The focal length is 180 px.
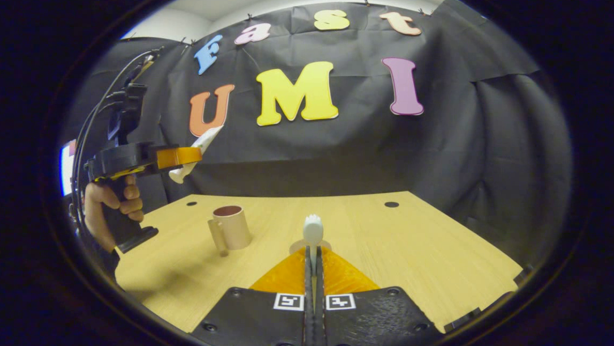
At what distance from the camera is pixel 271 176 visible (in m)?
0.747

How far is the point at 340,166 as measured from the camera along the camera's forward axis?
0.692m

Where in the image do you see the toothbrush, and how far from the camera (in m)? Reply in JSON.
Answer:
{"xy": [312, 227], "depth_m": 0.132}

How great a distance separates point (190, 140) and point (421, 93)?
3.955 feet

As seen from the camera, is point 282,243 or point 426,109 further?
point 426,109

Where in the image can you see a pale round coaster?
(296, 247)

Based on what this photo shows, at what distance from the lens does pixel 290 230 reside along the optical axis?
440mm

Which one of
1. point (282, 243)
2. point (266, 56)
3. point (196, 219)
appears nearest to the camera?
point (282, 243)

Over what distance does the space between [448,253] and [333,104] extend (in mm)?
694

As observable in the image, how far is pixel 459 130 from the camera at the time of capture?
1.700 ft

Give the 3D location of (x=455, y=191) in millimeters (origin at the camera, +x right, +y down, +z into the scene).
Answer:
(702, 99, 580)

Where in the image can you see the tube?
(198, 144)

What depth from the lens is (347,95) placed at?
2.069 ft

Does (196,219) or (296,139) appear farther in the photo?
(296,139)

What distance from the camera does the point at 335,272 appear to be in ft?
0.324

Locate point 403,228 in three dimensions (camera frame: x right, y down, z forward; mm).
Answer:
(257, 170, 383)

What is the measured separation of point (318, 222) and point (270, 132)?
0.662 m

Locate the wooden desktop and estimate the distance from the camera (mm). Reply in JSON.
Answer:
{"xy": [400, 255], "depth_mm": 279}

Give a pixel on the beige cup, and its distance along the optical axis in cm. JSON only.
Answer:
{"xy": [232, 226], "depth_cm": 32.8}

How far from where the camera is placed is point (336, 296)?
6.6 centimetres

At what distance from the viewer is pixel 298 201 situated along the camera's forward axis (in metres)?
0.675

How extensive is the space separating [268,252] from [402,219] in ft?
1.255
